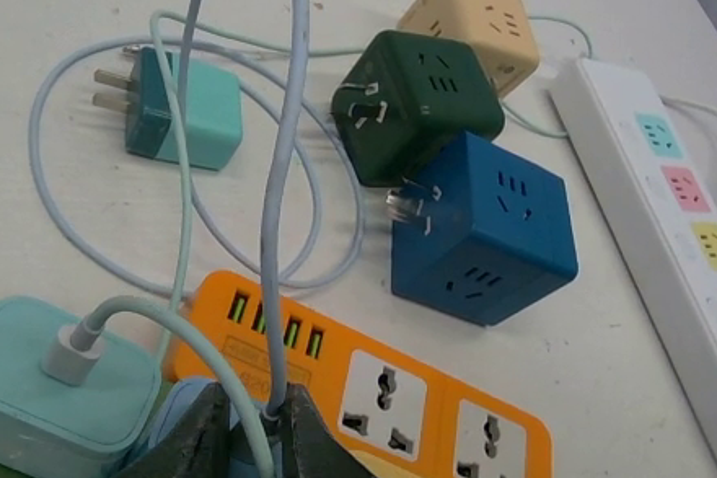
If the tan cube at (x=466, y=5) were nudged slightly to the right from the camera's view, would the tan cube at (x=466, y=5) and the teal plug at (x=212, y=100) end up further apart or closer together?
further apart
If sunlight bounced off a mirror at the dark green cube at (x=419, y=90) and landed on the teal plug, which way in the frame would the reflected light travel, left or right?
left
